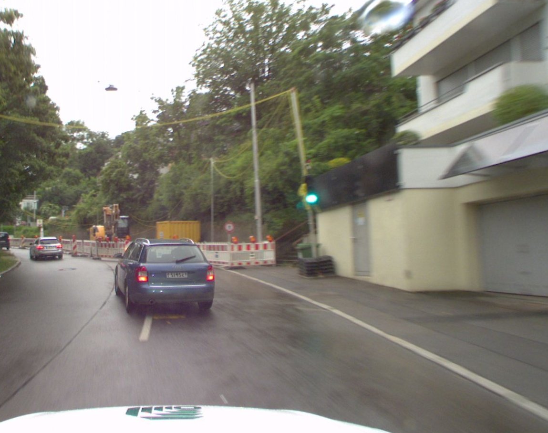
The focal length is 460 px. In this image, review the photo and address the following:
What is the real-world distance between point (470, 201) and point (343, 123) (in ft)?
44.9

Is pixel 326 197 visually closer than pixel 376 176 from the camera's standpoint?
No

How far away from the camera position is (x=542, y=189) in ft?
34.4

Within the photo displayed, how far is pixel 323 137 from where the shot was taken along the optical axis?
25.2 metres

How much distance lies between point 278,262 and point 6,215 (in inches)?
604

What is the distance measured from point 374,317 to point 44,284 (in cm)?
1033

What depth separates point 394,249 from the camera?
12364 mm

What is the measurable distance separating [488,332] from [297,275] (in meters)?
8.69

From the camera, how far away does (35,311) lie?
8547mm

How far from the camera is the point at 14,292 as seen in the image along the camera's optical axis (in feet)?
39.0

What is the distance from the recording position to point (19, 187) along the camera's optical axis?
21.8m

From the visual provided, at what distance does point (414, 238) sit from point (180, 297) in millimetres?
6291

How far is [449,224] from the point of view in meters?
12.2

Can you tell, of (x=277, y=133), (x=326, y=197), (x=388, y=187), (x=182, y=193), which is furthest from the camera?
(x=182, y=193)

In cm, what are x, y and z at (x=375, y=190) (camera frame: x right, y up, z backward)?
(242, 65, -1304)

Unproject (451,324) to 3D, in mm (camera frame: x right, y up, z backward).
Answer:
(2526, -1624, -7832)

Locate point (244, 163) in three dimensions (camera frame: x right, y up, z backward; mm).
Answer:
(-1771, 2755, -25180)

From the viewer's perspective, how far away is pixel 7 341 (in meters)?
6.07

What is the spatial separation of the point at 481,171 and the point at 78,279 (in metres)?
11.9

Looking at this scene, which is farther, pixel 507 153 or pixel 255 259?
pixel 255 259

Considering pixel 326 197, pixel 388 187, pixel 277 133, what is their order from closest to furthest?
pixel 388 187
pixel 326 197
pixel 277 133

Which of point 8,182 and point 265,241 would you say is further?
point 265,241

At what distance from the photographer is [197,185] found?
3030 cm
